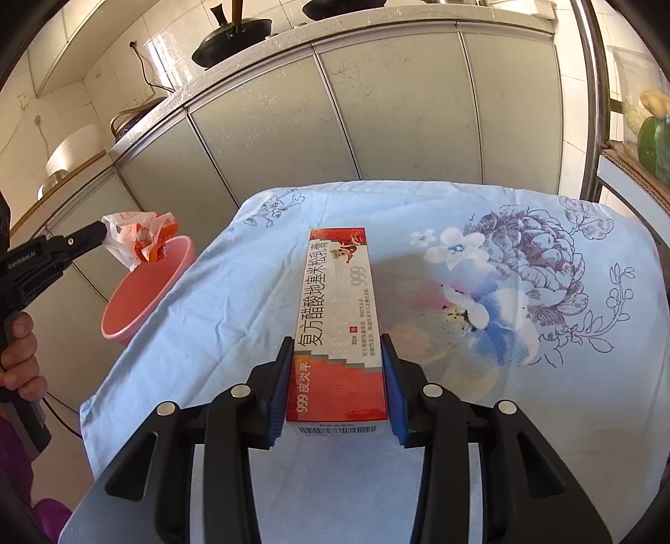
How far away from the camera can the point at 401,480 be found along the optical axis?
0.098m

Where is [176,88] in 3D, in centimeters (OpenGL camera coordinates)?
(-81.8, 96.9, -86.9)

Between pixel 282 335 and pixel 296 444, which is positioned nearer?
pixel 296 444

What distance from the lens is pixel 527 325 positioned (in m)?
0.130

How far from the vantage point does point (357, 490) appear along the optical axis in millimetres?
100

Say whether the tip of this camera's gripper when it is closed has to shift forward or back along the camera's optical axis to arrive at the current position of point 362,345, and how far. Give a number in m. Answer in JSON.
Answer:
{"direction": "back", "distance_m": 0.019}

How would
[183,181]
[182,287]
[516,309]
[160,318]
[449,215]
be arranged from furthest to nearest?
1. [183,181]
2. [182,287]
3. [160,318]
4. [449,215]
5. [516,309]

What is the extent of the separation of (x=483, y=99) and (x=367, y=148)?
390mm

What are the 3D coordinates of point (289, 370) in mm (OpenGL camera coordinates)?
(-19, -40, -101)

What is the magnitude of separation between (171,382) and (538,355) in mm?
287

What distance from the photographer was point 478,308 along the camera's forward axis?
15.3cm

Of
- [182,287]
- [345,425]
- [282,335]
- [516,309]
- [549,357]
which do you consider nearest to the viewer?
[345,425]

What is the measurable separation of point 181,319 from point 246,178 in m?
0.594

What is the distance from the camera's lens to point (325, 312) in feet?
0.412

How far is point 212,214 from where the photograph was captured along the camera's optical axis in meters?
0.798

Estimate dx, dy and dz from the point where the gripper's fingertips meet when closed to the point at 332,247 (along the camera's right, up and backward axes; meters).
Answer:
(-0.003, 0.055, -0.037)

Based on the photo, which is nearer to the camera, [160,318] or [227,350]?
[227,350]

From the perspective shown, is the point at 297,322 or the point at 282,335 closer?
the point at 297,322

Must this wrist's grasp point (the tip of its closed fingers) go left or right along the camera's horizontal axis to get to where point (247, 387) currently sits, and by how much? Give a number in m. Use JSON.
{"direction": "left", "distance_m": 0.031}

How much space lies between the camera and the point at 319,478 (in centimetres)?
11.0

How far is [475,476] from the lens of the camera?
85 mm

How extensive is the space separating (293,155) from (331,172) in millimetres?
122

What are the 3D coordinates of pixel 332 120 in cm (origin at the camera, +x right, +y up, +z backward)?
(-0.9, 41.6, -60.3)

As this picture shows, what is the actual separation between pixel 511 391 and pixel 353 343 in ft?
0.320

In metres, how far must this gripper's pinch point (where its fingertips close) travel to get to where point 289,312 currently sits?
0.086

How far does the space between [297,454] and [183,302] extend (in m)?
0.223

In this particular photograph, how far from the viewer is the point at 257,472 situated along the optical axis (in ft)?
0.391
